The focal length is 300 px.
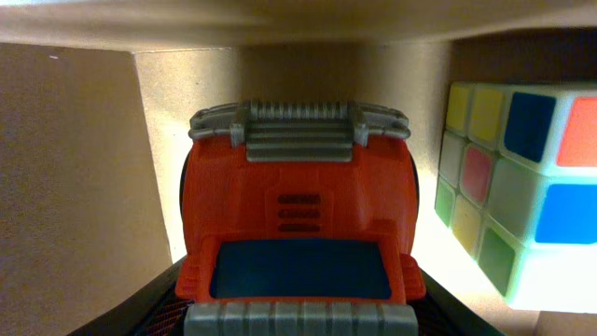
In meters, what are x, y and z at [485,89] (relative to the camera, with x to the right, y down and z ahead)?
(0.057, -0.023, 0.089)

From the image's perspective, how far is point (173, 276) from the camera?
0.262 feet

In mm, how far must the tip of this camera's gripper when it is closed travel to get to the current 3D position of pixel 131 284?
71

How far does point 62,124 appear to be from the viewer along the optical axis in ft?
0.29

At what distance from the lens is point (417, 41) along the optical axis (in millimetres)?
109

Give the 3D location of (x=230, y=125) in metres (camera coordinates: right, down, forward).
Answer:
(-0.015, -0.010, 0.072)

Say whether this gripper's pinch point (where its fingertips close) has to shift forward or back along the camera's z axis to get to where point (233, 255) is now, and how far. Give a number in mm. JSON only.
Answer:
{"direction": "back", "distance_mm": 27}

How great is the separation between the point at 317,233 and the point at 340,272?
1.0cm

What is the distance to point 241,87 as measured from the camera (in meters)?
0.12

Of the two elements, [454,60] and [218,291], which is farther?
[454,60]

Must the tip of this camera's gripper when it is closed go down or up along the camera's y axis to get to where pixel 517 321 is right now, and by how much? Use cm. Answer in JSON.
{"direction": "down", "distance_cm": 4.2}

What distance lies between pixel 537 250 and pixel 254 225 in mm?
68

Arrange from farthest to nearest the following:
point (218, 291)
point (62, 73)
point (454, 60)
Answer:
1. point (454, 60)
2. point (62, 73)
3. point (218, 291)

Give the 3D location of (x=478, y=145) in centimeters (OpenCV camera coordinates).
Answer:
(5.7, -0.7, 9.3)

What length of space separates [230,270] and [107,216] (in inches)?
2.64

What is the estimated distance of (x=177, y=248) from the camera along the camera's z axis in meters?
0.15

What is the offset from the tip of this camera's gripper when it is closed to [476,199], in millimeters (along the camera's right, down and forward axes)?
(57, -25, 0)

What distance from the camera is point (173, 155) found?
0.435 ft

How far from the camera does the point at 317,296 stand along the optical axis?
0.201ft

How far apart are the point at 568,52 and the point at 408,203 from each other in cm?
9.3

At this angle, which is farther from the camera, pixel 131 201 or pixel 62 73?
pixel 131 201

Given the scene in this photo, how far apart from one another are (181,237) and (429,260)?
0.12 metres

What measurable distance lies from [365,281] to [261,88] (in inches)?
3.32

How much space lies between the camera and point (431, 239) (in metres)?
0.14

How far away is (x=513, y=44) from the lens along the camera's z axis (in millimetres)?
108

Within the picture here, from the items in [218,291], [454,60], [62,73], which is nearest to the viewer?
[218,291]

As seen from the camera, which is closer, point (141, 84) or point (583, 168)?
point (583, 168)
